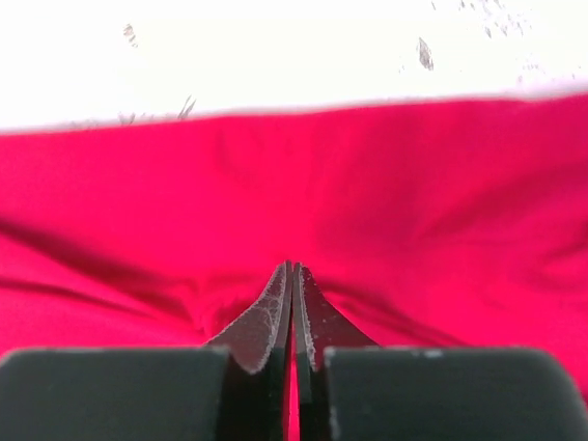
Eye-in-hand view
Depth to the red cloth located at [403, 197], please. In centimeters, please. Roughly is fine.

roughly 17 centimetres

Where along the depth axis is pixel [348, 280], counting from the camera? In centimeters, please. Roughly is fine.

roughly 18 centimetres

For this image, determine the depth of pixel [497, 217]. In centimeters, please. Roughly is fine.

roughly 16 centimetres

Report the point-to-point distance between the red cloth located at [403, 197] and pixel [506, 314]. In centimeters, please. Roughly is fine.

roughly 7 centimetres

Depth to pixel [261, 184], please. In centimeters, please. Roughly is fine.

roughly 18 centimetres

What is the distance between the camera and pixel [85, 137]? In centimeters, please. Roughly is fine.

roughly 19 centimetres

